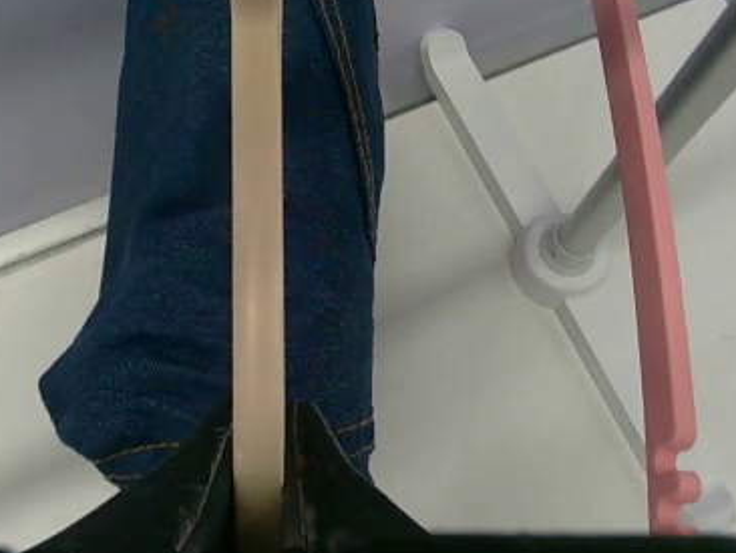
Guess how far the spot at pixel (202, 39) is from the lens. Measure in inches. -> 8.7 inches or so.
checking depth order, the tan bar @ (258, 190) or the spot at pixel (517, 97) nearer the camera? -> The tan bar @ (258, 190), it seems.
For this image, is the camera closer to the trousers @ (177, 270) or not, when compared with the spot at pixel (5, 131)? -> Yep
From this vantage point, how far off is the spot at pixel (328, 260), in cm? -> Estimated at 19.8 centimeters.
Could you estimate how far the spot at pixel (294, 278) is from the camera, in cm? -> The spot at pixel (294, 278) sits about 19.1 centimeters away.
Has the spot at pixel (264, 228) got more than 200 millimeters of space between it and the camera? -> Nope
